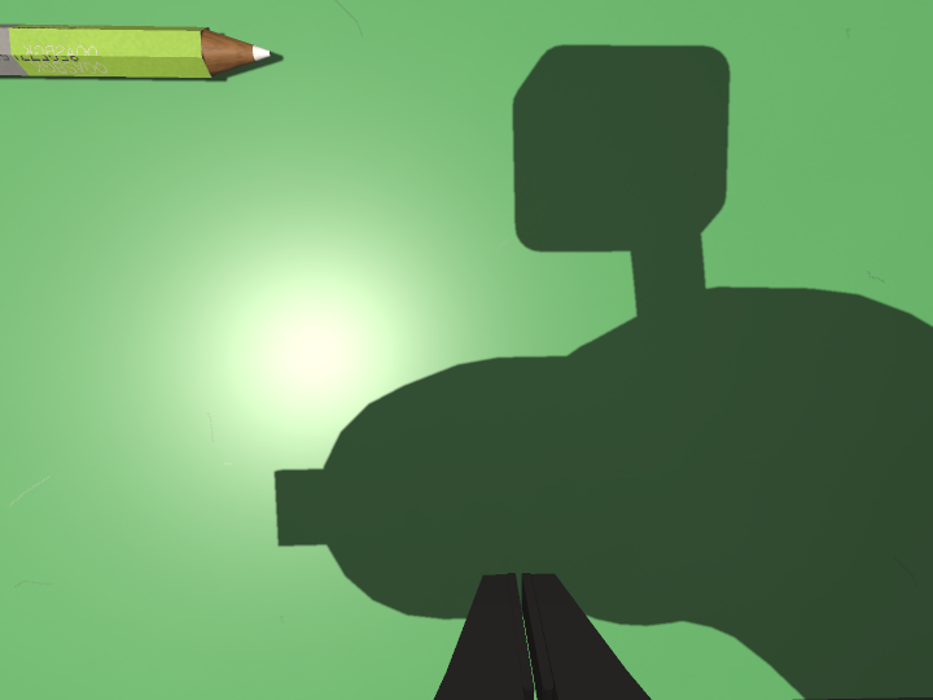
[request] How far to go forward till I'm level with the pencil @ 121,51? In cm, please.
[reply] 1.9 cm
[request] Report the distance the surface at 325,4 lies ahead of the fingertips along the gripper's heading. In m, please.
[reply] 0.029 m
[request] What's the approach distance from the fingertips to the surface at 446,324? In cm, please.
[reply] 2.6 cm
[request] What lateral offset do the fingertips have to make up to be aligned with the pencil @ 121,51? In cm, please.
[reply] 7.3 cm left
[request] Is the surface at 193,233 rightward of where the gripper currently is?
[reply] No
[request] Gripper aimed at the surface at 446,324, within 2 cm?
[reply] No
